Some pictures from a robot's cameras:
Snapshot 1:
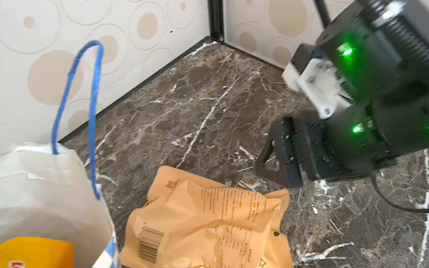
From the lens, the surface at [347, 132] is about 10.9 in away.
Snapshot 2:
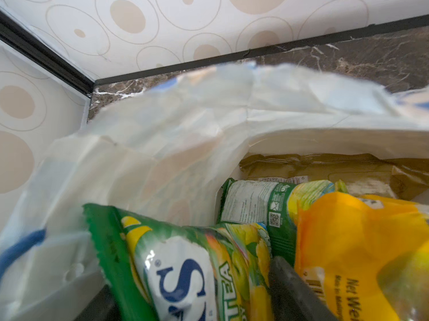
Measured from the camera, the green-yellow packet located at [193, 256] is 3.0 in away.
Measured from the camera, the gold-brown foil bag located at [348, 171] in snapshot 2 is 8.6 in away.
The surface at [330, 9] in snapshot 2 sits 12.4 in from the camera.
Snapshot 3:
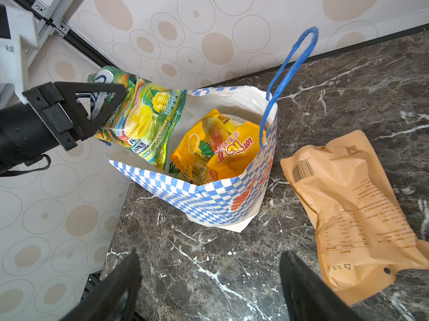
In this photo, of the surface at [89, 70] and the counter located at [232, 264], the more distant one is the surface at [89, 70].
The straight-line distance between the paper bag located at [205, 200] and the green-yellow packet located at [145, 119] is 5.6 in.
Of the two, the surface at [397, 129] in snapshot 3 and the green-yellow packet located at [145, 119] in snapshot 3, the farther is the surface at [397, 129] in snapshot 3.
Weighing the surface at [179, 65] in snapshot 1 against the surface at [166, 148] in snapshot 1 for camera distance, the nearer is the surface at [166, 148] in snapshot 1.
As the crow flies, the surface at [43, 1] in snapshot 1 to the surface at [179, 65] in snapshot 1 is 12.4 in.
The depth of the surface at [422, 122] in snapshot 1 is 8.8 in.
